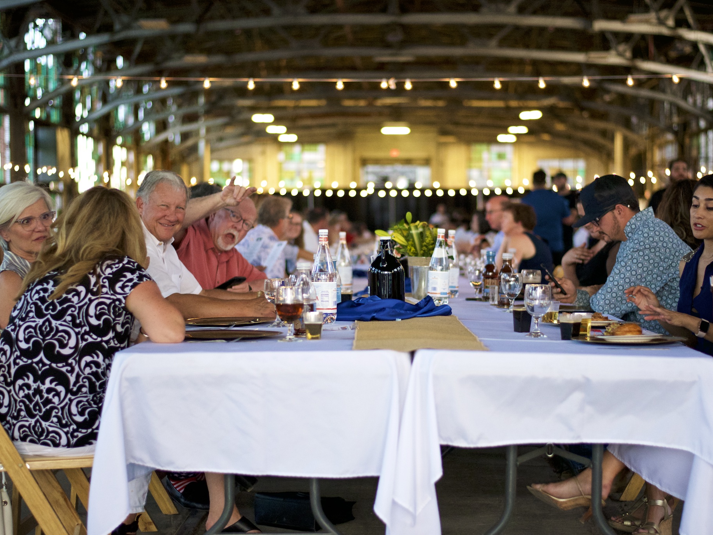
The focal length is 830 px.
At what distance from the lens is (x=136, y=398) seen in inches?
78.8

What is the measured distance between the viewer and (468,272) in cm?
476

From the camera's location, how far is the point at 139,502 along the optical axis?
2.25 m

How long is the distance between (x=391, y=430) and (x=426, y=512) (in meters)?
0.22

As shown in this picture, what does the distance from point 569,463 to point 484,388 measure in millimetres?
1730

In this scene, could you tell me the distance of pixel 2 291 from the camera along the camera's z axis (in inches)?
104

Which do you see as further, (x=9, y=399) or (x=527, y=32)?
(x=527, y=32)

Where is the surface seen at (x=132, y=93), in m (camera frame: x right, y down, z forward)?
(-5.23, -4.05, 19.75)

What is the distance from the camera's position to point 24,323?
224 centimetres

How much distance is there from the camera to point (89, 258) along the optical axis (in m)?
2.24

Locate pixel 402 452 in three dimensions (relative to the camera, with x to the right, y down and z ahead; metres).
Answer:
(0.11, 0.42, 1.89)

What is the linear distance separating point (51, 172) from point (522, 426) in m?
18.0

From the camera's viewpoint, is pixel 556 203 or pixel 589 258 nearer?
pixel 589 258

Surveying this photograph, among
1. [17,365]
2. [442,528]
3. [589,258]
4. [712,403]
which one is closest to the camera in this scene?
[712,403]

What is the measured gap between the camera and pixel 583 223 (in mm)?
3193

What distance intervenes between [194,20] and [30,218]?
12055mm

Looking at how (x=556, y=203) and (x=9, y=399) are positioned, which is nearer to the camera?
(x=9, y=399)

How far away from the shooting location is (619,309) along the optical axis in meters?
2.85

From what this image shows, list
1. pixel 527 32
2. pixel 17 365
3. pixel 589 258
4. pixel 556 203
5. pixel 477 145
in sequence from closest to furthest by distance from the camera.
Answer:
pixel 17 365
pixel 589 258
pixel 556 203
pixel 527 32
pixel 477 145

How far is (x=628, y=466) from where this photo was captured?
2362 mm

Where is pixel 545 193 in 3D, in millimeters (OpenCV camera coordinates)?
(1825, -718, 7921)

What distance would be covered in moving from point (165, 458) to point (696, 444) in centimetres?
127

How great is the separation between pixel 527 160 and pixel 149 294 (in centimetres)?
2748
